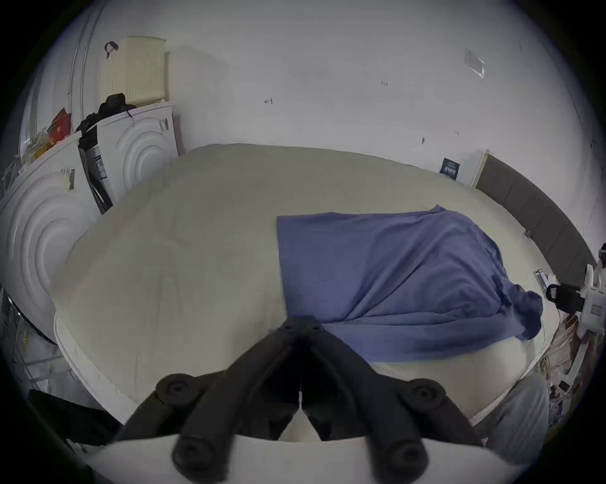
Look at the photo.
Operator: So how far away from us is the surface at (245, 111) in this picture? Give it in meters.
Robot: Roughly 0.829 m.
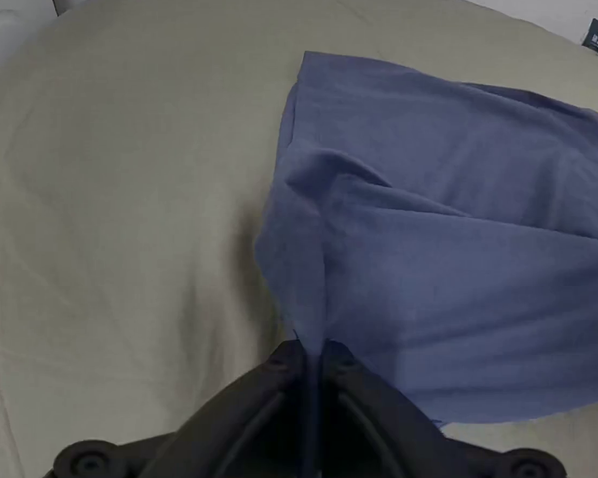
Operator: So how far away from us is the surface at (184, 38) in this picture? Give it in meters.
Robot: Roughly 0.352 m.
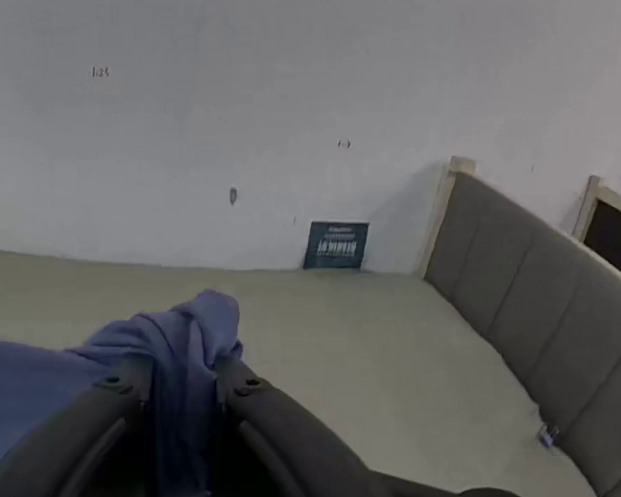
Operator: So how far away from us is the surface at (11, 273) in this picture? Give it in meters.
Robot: Roughly 0.754 m.
